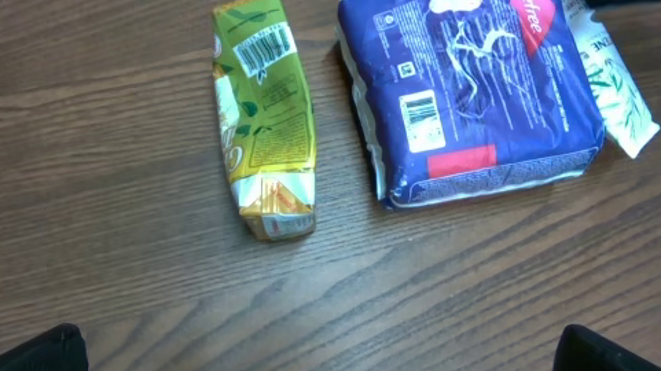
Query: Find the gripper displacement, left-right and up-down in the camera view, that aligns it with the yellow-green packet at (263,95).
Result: left by 2.7 cm / up by 1.0 cm
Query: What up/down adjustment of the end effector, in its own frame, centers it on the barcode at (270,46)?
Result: up by 3.6 cm
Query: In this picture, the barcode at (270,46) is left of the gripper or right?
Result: left
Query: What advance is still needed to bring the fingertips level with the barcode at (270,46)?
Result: 18.3 cm
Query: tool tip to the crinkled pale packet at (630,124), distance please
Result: 26.9 cm
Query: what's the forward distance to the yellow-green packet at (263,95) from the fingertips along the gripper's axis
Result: 17.7 cm
